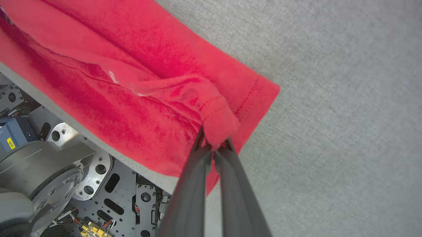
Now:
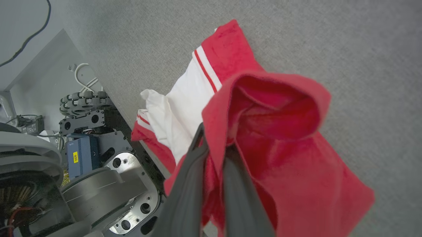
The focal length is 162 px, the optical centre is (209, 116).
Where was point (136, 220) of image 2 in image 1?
[96, 182]
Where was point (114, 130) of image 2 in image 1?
[40, 104]
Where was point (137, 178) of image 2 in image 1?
[80, 143]
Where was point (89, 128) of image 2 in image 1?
[13, 110]
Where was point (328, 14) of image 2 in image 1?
out of view
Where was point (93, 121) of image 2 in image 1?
[11, 100]
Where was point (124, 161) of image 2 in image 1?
[63, 132]
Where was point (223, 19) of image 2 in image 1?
out of view
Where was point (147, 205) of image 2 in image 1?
[102, 166]
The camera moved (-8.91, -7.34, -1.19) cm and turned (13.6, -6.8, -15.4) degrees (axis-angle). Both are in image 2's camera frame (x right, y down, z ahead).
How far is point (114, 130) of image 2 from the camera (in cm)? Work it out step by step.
In image 1: (40, 104)
Lens distortion: too large to triangulate
Depth ≈ 43.1 cm
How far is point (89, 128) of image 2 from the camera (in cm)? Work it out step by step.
In image 1: (13, 110)
Lens distortion: too large to triangulate
Depth ≈ 41.7 cm
